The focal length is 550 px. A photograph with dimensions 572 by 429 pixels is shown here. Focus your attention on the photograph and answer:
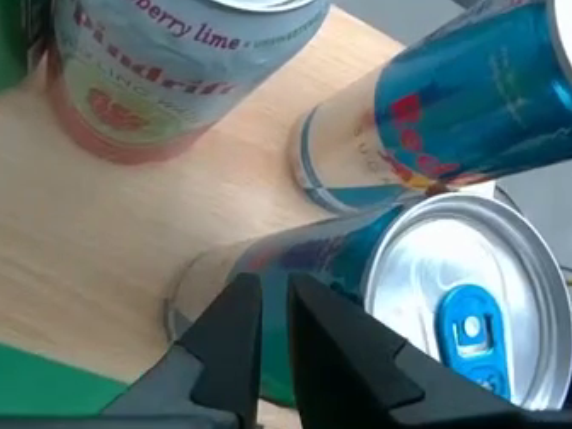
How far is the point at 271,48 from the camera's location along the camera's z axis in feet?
0.405

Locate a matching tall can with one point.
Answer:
(508, 99)

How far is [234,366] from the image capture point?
0.223ft

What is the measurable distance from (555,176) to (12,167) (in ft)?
6.245

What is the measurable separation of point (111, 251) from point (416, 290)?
13.8cm

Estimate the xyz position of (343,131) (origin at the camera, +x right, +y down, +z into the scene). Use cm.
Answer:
(2.1, -3.1, 21.0)

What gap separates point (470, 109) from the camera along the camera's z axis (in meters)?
0.157

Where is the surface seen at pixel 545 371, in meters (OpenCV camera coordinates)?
(0.053, 0.032, 0.119)

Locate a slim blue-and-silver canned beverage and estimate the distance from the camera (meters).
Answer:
(438, 305), 0.107 meters

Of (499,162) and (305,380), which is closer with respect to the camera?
(305,380)

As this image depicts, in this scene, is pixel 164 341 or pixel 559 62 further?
pixel 164 341

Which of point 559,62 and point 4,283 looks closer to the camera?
point 559,62

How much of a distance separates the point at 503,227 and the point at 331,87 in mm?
163

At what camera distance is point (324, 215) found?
253mm

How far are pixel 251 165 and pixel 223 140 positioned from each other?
16mm

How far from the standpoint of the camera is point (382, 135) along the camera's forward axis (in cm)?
19.0

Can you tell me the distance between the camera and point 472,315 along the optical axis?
0.358 feet

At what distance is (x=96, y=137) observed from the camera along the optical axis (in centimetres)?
18.5

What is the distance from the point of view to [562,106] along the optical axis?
0.456 ft
